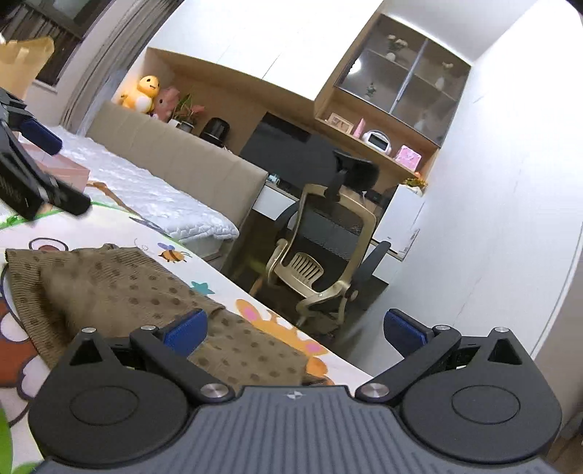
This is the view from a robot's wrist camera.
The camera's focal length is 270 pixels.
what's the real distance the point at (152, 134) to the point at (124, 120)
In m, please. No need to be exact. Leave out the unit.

0.3

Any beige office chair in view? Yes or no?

Yes

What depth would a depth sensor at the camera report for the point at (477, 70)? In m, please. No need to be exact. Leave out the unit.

1.5

